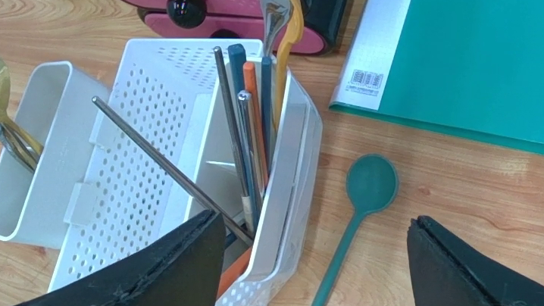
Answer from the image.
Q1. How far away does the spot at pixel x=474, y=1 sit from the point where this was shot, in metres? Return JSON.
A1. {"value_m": 0.374}

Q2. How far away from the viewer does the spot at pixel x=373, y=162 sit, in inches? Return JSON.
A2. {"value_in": 14.6}

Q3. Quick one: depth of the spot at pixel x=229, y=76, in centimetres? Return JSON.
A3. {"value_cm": 22.4}

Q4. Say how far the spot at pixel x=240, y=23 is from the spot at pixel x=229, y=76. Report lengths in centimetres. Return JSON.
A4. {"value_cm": 20.2}

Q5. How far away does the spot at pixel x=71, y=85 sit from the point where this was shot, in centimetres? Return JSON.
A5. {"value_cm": 35.2}

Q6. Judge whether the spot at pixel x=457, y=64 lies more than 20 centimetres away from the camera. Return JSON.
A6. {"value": true}

